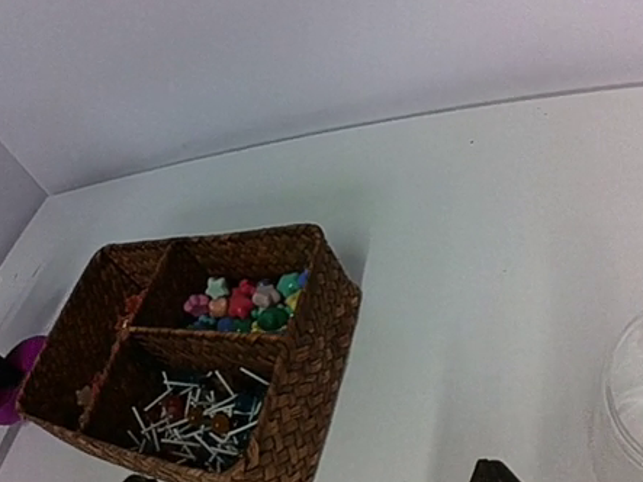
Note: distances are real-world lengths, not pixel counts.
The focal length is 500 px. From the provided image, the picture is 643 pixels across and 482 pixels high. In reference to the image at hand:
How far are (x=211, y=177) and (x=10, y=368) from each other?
342mm

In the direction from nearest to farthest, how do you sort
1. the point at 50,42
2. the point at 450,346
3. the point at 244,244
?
the point at 450,346, the point at 244,244, the point at 50,42

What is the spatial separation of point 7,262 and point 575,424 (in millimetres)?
863

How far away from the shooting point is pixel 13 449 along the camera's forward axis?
44.0 centimetres

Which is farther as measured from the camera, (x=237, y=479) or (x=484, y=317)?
(x=484, y=317)

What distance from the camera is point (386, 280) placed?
40.2 cm

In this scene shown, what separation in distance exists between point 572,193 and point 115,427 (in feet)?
1.354

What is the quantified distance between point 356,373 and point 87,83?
1.860ft

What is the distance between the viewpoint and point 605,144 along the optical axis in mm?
398

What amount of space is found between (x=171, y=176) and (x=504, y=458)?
568 mm

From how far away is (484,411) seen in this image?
296mm

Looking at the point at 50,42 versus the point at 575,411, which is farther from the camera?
the point at 50,42

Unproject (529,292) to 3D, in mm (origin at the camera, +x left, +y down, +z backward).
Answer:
(-151, 37, -340)

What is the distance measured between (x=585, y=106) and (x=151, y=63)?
51.6 cm

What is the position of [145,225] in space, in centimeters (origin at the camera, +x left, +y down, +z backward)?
(22.7, -2.0, -62.0)

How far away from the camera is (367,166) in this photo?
51.2cm

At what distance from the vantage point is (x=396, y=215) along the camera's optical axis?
0.447 m

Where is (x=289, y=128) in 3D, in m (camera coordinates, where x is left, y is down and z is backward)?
(0.041, -0.145, -0.632)

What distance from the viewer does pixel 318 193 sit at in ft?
1.690

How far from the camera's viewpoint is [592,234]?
34.6 centimetres

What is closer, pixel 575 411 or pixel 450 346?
pixel 575 411

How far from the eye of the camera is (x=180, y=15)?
0.532 metres

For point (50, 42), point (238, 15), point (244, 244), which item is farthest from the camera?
point (50, 42)
